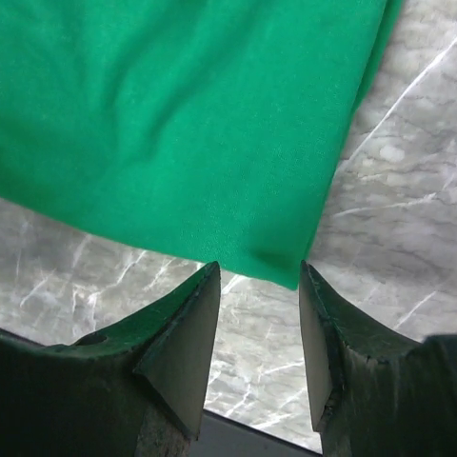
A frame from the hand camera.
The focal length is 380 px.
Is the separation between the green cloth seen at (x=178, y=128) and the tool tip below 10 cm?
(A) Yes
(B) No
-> (A)
